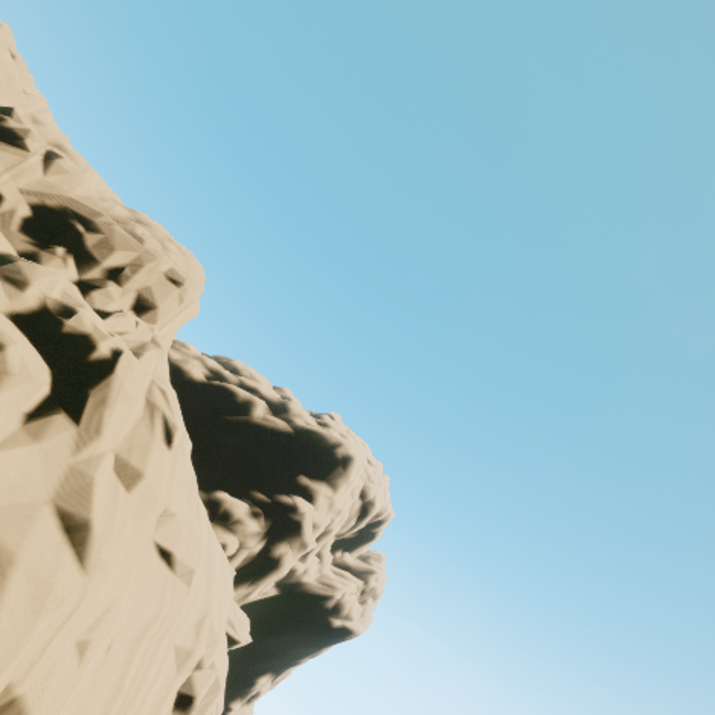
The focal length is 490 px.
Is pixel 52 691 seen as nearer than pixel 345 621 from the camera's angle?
Yes

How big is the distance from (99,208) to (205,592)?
16.2m

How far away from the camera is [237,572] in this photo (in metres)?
26.2

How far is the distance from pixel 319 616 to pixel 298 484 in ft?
40.6

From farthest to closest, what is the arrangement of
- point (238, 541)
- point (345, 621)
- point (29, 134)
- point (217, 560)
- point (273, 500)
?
point (345, 621) → point (273, 500) → point (238, 541) → point (29, 134) → point (217, 560)

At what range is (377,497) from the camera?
131 feet

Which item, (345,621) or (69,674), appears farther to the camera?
(345,621)

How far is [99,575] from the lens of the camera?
759cm

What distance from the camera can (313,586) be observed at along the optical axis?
3477 cm

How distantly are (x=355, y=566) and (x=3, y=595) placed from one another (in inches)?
1521

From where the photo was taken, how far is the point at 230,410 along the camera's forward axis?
1178 inches

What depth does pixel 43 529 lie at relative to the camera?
7269 millimetres

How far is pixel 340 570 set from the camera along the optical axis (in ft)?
128

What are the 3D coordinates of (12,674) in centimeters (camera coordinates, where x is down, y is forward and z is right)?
(438, 601, -479)

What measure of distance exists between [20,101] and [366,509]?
33.9 meters

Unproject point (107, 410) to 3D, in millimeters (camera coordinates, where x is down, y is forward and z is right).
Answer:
(1212, 10351, -5631)

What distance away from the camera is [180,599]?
1048cm

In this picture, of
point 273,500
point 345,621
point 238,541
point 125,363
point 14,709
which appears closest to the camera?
point 14,709

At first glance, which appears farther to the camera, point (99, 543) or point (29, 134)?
point (29, 134)

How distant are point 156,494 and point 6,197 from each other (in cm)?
1211

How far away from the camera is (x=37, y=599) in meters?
6.44

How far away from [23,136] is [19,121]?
240cm

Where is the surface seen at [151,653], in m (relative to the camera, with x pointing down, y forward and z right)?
(6.32, 9.57, -4.44)
